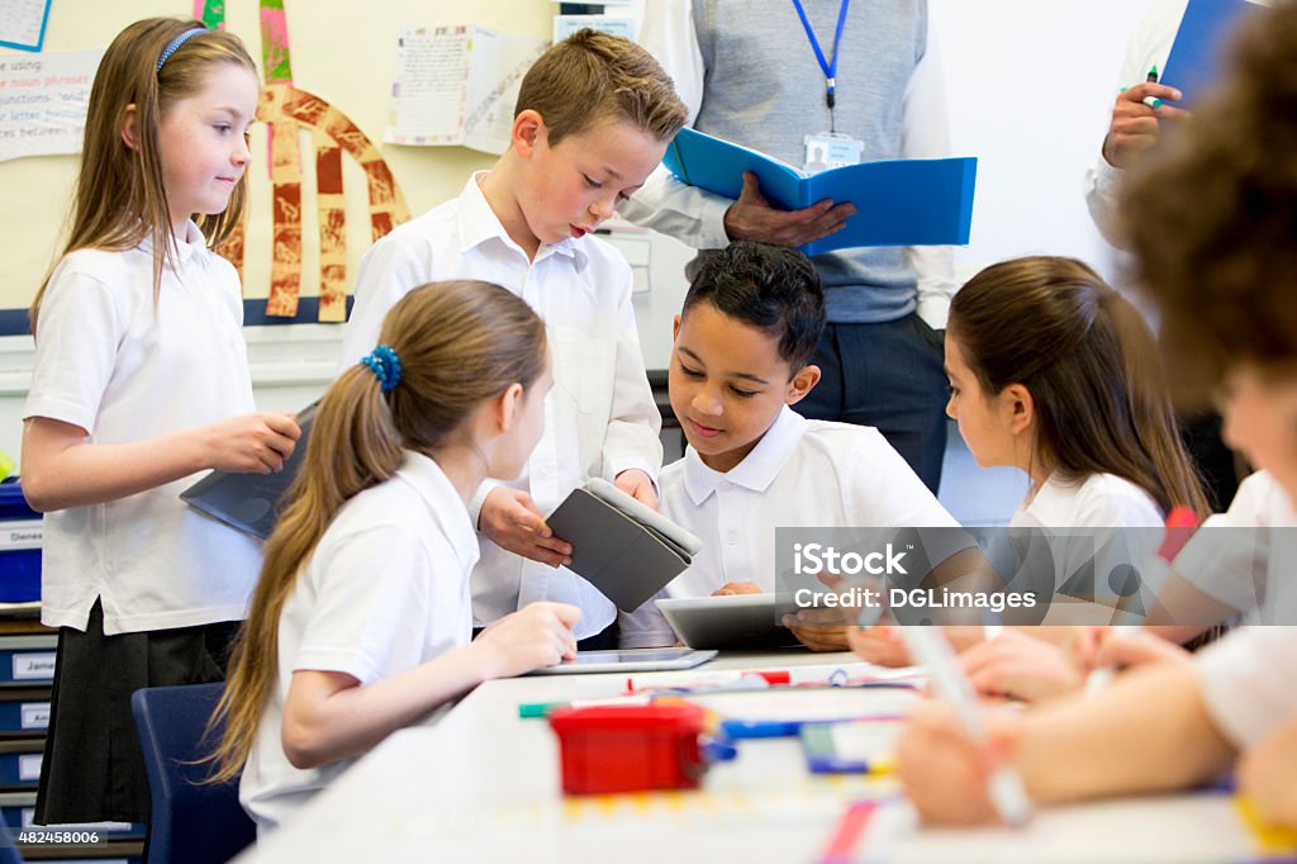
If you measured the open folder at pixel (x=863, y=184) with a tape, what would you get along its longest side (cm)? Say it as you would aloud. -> Forty-two centimetres
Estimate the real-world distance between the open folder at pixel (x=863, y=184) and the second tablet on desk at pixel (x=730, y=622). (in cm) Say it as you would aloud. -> Sixty-seven centimetres
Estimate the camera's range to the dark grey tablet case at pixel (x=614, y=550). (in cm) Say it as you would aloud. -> Two hundred twenty-eight centimetres
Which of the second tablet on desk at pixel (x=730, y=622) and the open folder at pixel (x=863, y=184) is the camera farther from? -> The open folder
